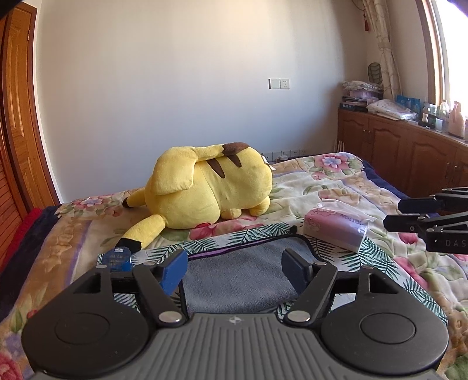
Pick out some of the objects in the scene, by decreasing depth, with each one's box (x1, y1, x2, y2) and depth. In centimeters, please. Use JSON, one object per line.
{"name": "white wall socket", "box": [290, 150, 300, 158], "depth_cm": 176.7}
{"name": "brown wooden door", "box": [338, 111, 368, 157], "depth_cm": 155.4}
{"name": "white wall socket", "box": [280, 79, 290, 89], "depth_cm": 148.4}
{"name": "white plastic bag", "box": [367, 99, 418, 120], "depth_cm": 119.9}
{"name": "brown wooden door", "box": [369, 119, 408, 189], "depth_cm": 119.7}
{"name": "yellow plush toy", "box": [116, 142, 272, 253], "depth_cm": 55.7}
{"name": "pink tissue pack", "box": [303, 208, 369, 253], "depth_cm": 44.9}
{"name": "green leaf-print cloth", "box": [114, 220, 447, 324], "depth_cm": 43.5}
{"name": "gray towel", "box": [183, 237, 316, 316], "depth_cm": 39.9}
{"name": "blue container", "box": [100, 247, 132, 272], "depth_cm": 38.1}

